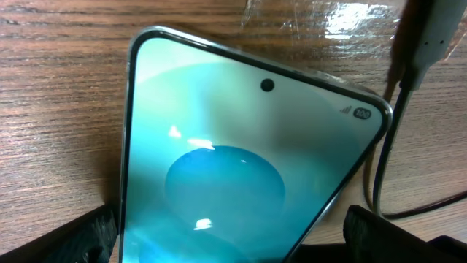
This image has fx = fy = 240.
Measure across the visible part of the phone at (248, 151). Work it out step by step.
True size ≈ 9.6 cm
Endpoints: (123, 143), (363, 159)
Size in the image = √((363 - 123)² + (159 - 143)²) = 241 px
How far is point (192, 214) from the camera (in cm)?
9.9
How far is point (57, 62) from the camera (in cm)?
6.1
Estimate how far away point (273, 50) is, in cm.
7.4
